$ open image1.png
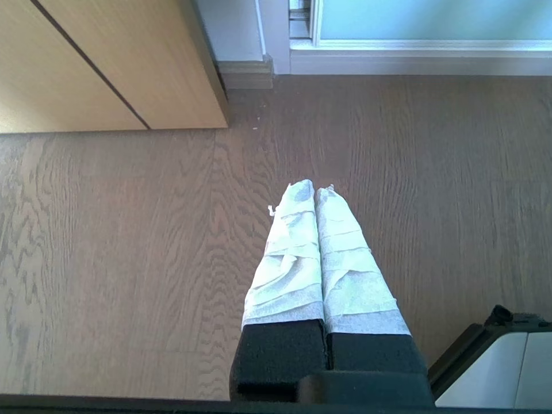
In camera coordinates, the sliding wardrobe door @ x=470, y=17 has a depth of six hundred thirty millimetres.
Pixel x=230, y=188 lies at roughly seven hundred twenty-five millimetres from the camera.
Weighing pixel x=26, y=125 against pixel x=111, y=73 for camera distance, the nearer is pixel x=111, y=73.
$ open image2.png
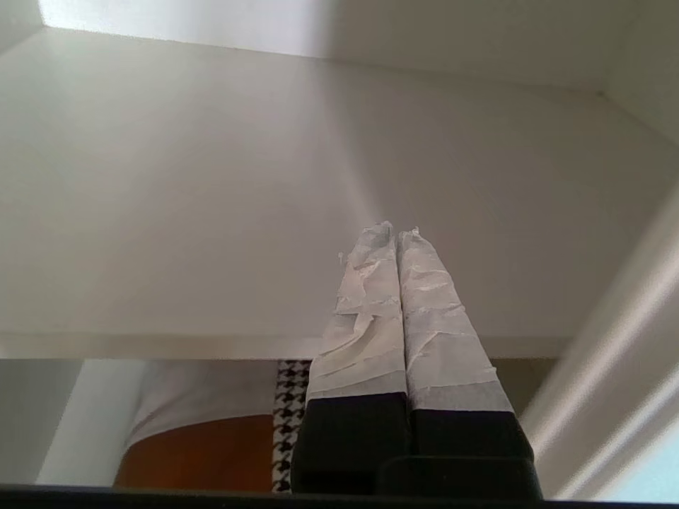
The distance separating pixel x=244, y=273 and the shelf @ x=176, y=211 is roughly eighty-four millimetres.
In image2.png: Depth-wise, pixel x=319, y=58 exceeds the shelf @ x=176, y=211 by three hundred thirty millimetres.
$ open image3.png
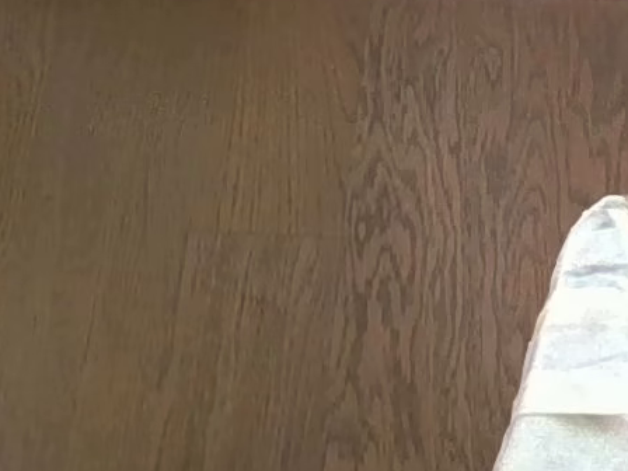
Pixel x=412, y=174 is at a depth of seven hundred forty-four millimetres.
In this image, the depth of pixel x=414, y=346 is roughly seven hundred five millimetres.
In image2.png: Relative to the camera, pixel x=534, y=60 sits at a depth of six hundred ninety-four millimetres.
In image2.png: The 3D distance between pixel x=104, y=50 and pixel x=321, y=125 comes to three hundred twenty-three millimetres.
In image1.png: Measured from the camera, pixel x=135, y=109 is six hundred fifty-seven millimetres away.
